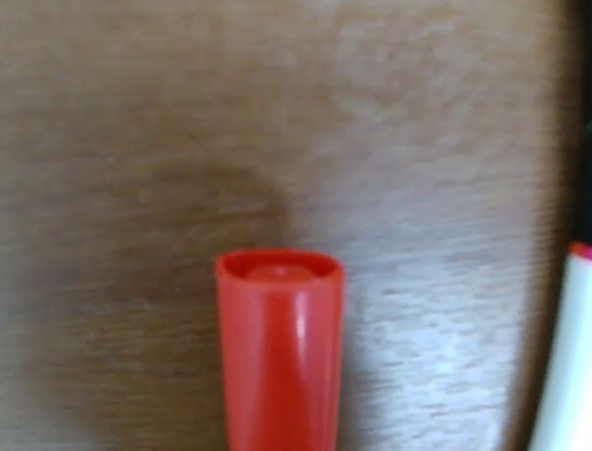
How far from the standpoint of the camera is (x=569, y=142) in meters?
0.084

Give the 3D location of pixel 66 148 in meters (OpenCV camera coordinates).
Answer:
(-0.035, -0.012, 0.075)

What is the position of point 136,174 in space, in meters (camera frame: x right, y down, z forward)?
(-0.024, -0.008, 0.077)

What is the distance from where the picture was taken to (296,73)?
0.077 meters

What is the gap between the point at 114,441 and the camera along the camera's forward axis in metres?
0.084

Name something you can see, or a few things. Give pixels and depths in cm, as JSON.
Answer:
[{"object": "red-capped pen", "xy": [279, 377], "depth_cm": 6.3}]

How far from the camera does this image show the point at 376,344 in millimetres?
87

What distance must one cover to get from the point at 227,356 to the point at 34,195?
0.040m

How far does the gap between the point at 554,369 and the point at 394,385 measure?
0.030 metres

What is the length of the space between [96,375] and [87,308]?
12 millimetres

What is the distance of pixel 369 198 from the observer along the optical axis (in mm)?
82

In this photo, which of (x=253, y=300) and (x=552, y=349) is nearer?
(x=253, y=300)

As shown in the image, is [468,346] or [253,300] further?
[468,346]

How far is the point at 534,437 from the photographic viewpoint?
0.293 feet

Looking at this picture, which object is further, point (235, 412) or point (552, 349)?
point (552, 349)

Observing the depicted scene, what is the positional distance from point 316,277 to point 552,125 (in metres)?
0.053

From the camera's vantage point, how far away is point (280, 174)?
0.080 m

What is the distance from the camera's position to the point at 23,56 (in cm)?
7.1
